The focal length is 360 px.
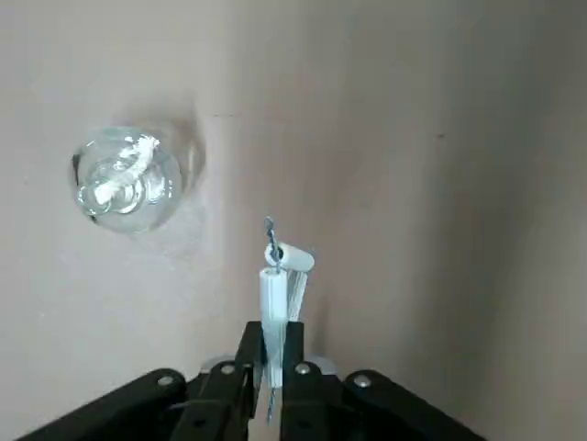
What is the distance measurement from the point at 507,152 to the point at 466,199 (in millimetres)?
53

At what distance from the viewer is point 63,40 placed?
0.861ft

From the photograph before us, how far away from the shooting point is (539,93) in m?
0.298

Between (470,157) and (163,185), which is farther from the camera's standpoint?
(470,157)

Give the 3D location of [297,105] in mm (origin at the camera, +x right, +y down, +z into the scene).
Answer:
(2, -97, 288)

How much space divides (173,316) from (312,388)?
0.270 metres

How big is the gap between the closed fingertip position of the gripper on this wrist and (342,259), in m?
0.185

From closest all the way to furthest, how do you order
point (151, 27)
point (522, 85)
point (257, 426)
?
point (151, 27) < point (522, 85) < point (257, 426)

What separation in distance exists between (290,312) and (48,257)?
0.271m

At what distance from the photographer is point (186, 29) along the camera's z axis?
0.873 ft

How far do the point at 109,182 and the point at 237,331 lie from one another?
0.606 ft

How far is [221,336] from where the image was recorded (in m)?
0.348

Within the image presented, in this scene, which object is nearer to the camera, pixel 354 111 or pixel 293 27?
pixel 293 27

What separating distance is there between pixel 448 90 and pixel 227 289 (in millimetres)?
259

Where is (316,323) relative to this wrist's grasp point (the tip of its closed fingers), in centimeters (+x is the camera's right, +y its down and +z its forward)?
(3.0, 4.6, 19.5)

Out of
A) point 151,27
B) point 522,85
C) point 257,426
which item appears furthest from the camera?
point 257,426

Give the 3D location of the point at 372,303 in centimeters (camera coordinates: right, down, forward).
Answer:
(7.6, 7.6, 34.9)

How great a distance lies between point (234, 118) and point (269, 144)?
0.035 meters

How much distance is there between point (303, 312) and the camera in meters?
0.346

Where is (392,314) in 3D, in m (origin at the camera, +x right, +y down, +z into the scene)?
(0.097, 0.089, 0.354)

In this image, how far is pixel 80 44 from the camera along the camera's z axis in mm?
264

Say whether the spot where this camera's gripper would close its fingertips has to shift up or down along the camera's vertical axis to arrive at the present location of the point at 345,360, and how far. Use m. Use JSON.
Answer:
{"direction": "down", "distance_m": 0.089}

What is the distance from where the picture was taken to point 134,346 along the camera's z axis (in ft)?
1.130

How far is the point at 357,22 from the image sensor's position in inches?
10.72

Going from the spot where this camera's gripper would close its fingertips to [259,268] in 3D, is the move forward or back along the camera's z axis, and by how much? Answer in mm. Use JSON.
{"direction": "forward", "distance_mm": 173}

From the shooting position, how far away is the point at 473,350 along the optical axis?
1.231 ft

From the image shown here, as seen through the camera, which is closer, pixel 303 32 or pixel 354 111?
pixel 303 32
